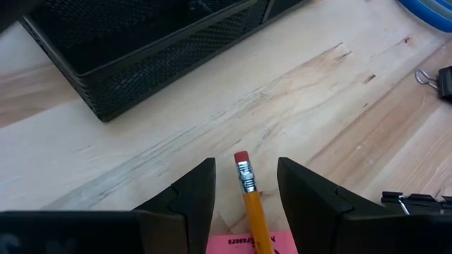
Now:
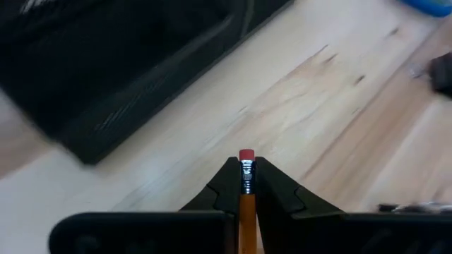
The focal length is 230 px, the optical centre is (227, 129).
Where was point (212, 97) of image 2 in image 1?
[229, 74]
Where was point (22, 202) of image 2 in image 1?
[34, 146]
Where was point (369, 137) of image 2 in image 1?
[376, 131]
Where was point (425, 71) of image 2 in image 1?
[432, 79]
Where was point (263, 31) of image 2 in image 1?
[281, 22]
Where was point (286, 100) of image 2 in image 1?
[299, 87]
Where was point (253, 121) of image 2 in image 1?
[266, 101]
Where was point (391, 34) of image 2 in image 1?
[402, 41]
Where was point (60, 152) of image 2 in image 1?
[76, 104]
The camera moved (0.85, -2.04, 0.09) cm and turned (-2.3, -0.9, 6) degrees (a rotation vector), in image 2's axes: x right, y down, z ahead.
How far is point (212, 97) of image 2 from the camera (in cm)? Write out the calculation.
Same point in image 1: (229, 74)
Lens distortion: small
Without the rotation = (229, 74) rotated by (2.3, 0.9, -6) degrees = (226, 64)
Parallax in y = 64 − 97 = -33 px
Pixels from centre = 64 − 129 = -65 px
Depth = (focal length × move down − pixels from centre × move ahead) / parallax = (230 × (-2.04) − (-65) × 0.09) / (-33) = (-469.2 − (-5.85)) / (-33) = -463.35 / (-33) = 14.0 cm
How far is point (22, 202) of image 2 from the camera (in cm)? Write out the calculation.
Same point in image 1: (34, 146)
Lens distortion: small
Without the rotation = (34, 146) rotated by (2.3, 0.9, -6) degrees = (43, 156)
Parallax in y = 156 − 202 = -46 px
Pixels from centre = 156 − 129 = 27 px
Depth = (focal length × move down − pixels from centre × move ahead) / parallax = (230 × (-2.04) − 27 × 0.09) / (-46) = (-469.2 − 2.43) / (-46) = -471.63 / (-46) = 10.3 cm
